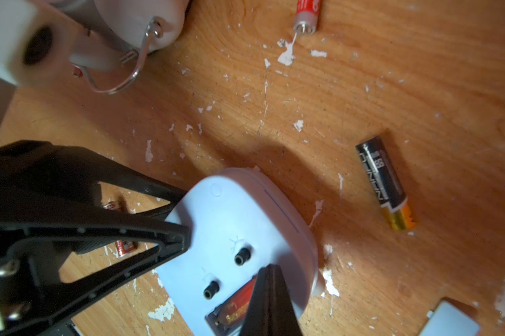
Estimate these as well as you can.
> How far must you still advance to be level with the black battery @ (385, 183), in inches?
approx. 1.1 inches
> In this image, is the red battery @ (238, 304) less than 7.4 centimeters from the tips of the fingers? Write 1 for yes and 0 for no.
1
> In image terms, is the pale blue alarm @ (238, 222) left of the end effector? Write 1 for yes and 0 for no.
1
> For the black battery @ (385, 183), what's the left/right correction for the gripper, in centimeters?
right 6.1 centimeters
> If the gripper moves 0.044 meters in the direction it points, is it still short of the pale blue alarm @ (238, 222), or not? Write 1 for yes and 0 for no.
0
